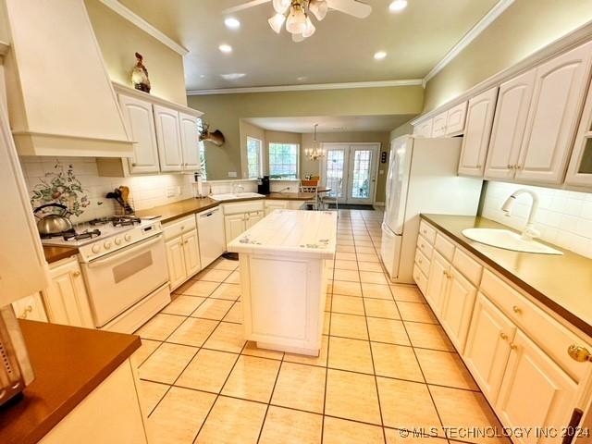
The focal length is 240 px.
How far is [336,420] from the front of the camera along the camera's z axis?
4.64ft

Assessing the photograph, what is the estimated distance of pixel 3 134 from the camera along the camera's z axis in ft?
1.68

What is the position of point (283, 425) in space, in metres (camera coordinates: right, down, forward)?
(-0.07, 1.17, 1.39)

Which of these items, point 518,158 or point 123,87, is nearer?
point 518,158

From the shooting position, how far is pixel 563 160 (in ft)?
4.50

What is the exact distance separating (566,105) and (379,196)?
6.80m

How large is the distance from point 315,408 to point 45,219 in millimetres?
2266

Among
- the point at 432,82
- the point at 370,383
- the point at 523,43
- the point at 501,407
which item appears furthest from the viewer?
the point at 432,82

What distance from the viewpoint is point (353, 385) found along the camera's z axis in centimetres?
163

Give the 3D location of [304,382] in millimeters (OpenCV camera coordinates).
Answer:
(60, 1100, 1652)

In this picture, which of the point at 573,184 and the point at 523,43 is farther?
the point at 523,43

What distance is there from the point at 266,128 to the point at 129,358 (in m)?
6.72

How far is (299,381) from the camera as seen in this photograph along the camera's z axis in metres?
1.66

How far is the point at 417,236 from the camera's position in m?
2.81

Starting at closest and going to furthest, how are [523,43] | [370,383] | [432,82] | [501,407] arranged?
1. [501,407]
2. [370,383]
3. [523,43]
4. [432,82]

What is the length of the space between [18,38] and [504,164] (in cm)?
326

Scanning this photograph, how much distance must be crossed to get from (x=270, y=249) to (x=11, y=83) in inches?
68.9

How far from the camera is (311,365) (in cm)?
179

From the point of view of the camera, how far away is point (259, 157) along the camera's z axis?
6980 mm

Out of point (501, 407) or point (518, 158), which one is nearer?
point (501, 407)

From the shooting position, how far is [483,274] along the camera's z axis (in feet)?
4.97

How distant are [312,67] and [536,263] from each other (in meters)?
3.72

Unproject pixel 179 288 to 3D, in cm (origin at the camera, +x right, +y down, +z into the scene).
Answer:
(-137, 78, 284)
